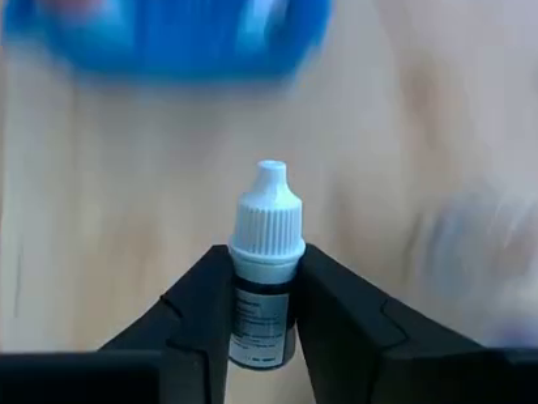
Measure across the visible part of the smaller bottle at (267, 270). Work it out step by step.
True size ~ 4.8 cm
Edge pixels: (267, 161), (267, 369)
Apparent size = 369 - 161 = 208 px
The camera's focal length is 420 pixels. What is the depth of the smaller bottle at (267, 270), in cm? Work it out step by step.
Distance = focal length * true size / apparent size = 420 * 4.8 / 208 = 9.7 cm
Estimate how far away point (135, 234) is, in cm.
22.3
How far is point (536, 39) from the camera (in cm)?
22.8
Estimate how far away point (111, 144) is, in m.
0.239
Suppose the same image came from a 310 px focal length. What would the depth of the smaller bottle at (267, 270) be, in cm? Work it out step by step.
Distance = focal length * true size / apparent size = 310 * 4.8 / 208 = 7.2 cm
